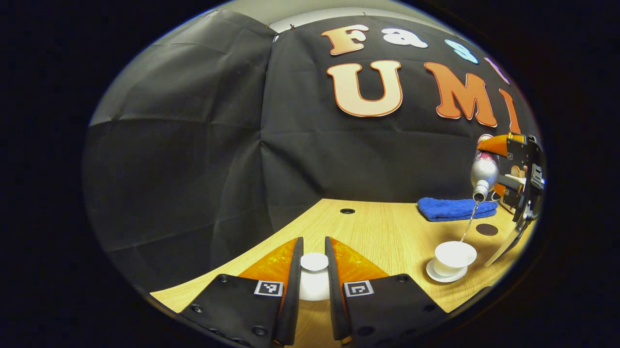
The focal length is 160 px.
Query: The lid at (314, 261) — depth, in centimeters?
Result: Estimated at 9.6cm.
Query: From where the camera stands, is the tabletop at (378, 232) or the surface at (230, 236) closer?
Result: The tabletop at (378, 232).
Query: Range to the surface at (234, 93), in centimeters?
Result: About 46.0cm from the camera.
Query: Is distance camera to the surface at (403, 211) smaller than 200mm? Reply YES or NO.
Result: NO
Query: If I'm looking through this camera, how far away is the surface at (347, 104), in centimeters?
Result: Roughly 55.0cm from the viewpoint.
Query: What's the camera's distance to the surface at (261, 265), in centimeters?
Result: I'd estimate 8.7cm.
